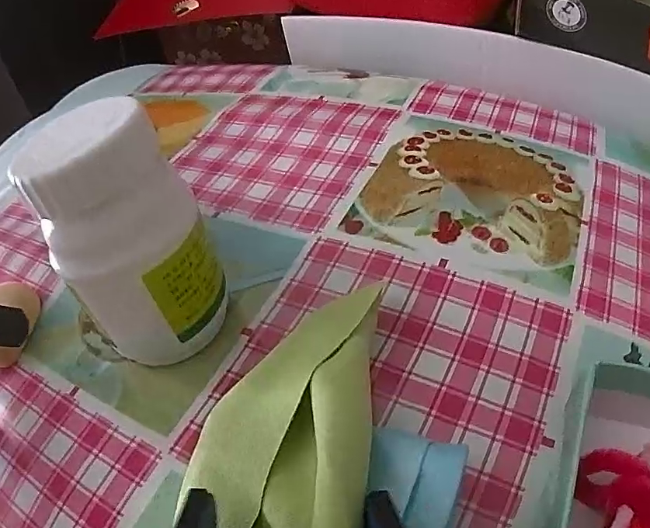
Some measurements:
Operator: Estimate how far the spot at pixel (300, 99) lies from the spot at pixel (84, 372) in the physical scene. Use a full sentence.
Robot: Taking depth into account, the spot at pixel (84, 372) and the spot at pixel (300, 99) are 23 cm apart.
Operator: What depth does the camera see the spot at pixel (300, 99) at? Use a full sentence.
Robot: From the lens, the spot at pixel (300, 99) is about 33 cm away.
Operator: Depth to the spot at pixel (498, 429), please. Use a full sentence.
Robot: The distance between the camera and the spot at pixel (498, 429) comes out to 15 cm.
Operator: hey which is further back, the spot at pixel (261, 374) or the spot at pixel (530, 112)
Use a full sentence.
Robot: In terms of distance to the camera, between the spot at pixel (261, 374) and the spot at pixel (530, 112) the larger belongs to the spot at pixel (530, 112).
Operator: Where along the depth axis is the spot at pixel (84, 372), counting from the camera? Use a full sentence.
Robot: The camera sees the spot at pixel (84, 372) at a depth of 19 cm.
